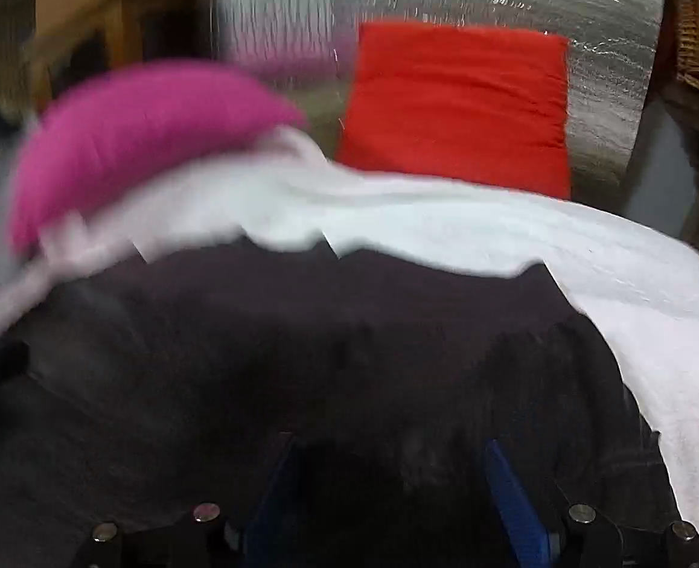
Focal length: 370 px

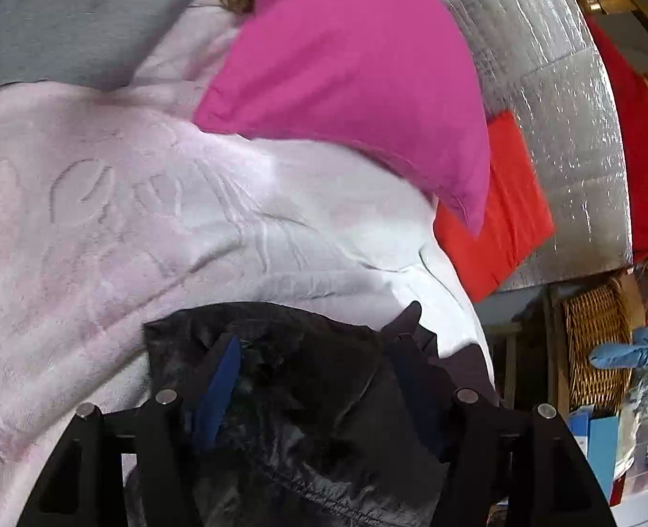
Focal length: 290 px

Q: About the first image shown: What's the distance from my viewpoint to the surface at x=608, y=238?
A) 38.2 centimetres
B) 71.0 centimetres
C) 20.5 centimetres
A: A)
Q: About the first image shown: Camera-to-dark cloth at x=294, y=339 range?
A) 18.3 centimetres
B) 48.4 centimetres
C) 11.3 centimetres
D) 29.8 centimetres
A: A)
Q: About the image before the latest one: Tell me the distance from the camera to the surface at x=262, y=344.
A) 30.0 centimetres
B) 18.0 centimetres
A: B)
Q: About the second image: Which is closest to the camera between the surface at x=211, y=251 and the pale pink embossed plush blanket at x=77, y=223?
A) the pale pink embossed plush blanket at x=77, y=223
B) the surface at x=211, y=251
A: A)
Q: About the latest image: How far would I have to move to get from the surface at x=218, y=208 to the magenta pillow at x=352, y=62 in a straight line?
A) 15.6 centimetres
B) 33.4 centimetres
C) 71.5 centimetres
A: A)
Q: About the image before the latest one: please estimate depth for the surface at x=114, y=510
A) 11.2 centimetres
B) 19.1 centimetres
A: A)
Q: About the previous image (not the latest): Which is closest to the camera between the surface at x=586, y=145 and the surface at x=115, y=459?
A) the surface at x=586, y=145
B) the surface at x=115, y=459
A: B)
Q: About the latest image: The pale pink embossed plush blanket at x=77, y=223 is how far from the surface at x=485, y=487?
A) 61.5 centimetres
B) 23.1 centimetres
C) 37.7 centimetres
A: B)
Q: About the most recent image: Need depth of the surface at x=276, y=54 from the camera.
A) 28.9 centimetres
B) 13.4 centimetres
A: B)
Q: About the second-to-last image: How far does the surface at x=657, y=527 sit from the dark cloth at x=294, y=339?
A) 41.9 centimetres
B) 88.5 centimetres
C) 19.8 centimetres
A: C)
